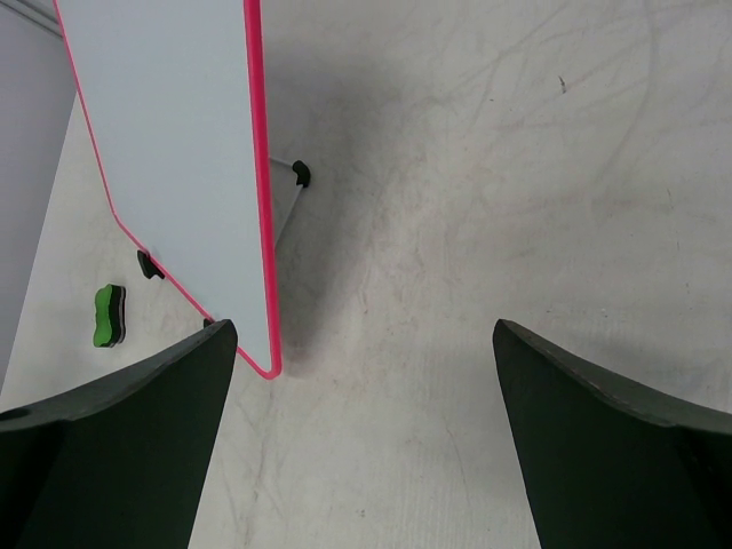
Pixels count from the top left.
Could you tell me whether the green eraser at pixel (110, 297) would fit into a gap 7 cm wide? yes
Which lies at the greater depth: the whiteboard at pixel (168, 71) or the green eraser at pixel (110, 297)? the green eraser
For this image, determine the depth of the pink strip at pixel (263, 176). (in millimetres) about 238 mm
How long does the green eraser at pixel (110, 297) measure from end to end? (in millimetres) about 75 mm
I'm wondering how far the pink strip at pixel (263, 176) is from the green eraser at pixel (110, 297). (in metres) about 0.385 m
